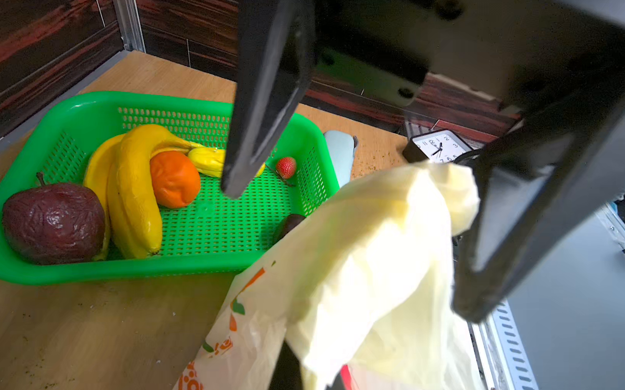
**Question:** Guess how far point (26, 254) is from the lens. Report lengths in mm. Roughly is fine.
**Answer:** Seen from the camera, point (26, 254) lies at a depth of 225 mm.

**Question:** How much distance separates the camera from point (241, 80) in mm? Roughly is fine.
**Answer:** The photo places point (241, 80) at a depth of 76 mm.

**Question:** What depth does the camera see point (20, 186) at in mm? Roughly is fine.
**Answer:** The distance from the camera to point (20, 186) comes out to 255 mm.

